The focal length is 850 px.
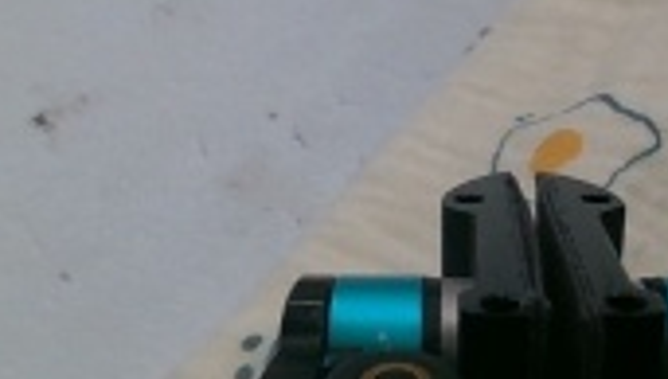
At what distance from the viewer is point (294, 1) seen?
0.218 meters

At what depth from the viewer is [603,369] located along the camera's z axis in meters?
0.077

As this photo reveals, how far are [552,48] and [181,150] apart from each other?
8.4 centimetres

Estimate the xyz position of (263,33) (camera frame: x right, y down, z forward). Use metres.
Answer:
(-0.016, -0.038, 0.212)

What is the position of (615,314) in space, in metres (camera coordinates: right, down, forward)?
(0.026, 0.012, 0.077)

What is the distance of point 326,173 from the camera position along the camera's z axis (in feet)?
0.603

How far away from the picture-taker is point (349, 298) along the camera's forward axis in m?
0.088

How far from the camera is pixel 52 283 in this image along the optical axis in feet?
0.577

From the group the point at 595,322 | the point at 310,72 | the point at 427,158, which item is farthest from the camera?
the point at 310,72

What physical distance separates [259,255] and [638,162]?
0.250 ft

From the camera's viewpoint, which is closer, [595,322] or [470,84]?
[595,322]

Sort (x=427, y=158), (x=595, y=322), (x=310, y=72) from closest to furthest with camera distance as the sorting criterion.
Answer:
1. (x=595, y=322)
2. (x=427, y=158)
3. (x=310, y=72)

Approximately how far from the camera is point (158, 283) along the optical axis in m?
0.173

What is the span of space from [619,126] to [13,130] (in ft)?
0.438

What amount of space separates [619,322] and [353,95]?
0.126 m

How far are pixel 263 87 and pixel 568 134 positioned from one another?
0.243ft

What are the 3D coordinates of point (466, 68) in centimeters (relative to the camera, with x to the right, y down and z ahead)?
(3.0, -2.7, 19.0)

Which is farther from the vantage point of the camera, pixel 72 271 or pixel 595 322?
pixel 72 271

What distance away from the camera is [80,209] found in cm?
18.6

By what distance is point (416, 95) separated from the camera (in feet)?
0.637

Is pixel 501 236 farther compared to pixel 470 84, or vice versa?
pixel 470 84

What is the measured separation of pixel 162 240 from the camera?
0.586 feet

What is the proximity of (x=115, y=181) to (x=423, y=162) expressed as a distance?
0.219ft
